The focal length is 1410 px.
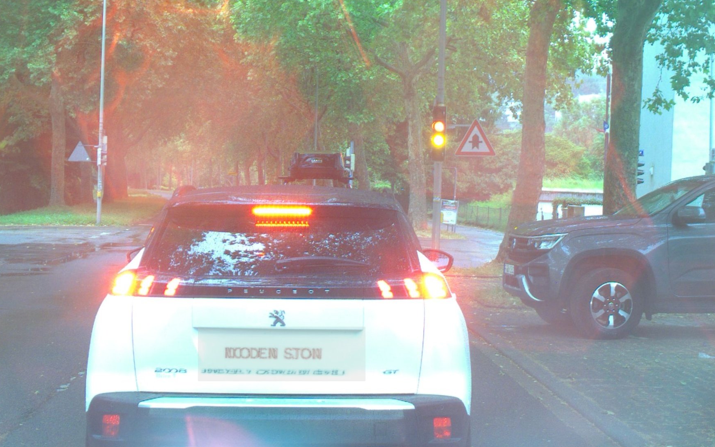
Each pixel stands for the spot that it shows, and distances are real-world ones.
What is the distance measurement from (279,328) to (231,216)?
0.63 metres

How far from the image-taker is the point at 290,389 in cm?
595

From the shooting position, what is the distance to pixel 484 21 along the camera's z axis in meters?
36.0

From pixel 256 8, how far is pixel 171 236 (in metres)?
40.7

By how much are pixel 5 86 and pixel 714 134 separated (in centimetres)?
3325

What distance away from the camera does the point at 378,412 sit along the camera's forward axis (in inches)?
234

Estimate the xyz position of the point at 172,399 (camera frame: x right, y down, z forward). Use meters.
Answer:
(-0.79, 0.75, 6.01)

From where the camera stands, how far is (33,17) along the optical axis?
54908mm

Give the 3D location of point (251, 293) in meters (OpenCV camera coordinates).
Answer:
(-0.45, 0.29, 5.98)

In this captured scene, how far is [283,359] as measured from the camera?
19.7ft

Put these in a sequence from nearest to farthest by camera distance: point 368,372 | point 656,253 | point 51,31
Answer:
point 368,372 < point 656,253 < point 51,31

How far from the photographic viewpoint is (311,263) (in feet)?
19.7

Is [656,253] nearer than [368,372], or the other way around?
[368,372]

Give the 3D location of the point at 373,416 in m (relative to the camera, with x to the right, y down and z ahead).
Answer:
(0.07, 0.82, 6.00)

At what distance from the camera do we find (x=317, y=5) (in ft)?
150

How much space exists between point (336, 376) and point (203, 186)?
39.2 inches

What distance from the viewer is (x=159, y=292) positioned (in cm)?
598

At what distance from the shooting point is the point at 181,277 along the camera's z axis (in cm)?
599

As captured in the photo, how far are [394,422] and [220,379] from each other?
76cm

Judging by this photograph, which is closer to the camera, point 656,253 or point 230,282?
point 230,282

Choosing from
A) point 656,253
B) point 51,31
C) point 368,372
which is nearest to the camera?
point 368,372

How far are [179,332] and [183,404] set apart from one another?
301mm
